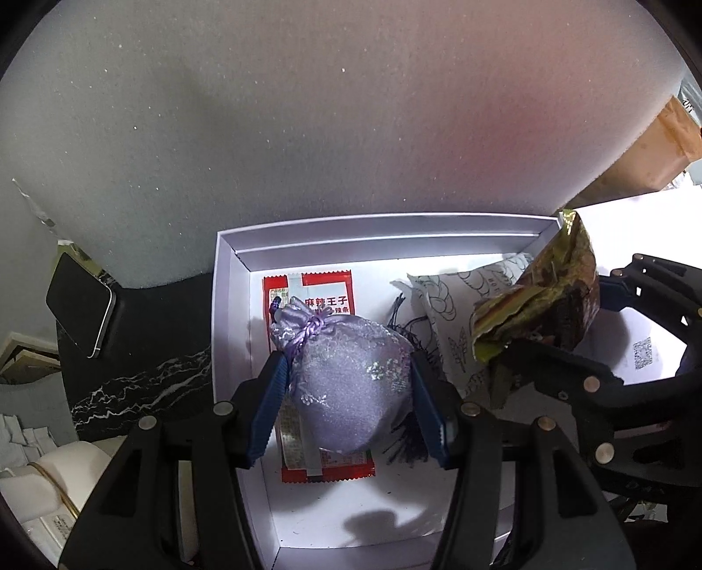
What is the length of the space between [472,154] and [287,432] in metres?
0.195

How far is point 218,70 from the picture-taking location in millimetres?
60

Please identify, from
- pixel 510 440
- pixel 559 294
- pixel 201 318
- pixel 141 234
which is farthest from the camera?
pixel 201 318

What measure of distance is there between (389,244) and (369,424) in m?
0.116

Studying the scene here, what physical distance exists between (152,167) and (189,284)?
0.129m

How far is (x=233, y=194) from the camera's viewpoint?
0.408 feet

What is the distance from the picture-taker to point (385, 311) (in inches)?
7.50

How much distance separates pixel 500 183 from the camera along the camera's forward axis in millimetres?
130

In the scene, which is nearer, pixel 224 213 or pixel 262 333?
pixel 224 213

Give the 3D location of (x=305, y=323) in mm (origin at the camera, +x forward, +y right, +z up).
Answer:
(116, -19, -16)

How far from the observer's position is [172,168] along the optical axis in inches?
3.83

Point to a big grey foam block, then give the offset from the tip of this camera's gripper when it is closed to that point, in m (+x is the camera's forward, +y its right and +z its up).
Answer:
(329,123), offset (-0.039, -0.007, 0.098)

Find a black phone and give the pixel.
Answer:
(81, 305)

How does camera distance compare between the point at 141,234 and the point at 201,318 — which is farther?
the point at 201,318

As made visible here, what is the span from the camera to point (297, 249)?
0.556 feet

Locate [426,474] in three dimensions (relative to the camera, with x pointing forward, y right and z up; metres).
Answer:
(0.159, 0.056, -0.136)

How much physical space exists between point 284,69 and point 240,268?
0.441ft

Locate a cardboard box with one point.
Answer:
(658, 149)

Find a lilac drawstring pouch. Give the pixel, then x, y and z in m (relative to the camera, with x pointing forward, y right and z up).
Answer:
(351, 386), at (0.102, 0.001, -0.039)

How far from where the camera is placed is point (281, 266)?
189 millimetres

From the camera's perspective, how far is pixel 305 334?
114 mm

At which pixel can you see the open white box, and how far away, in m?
(233, 281), 0.165 m
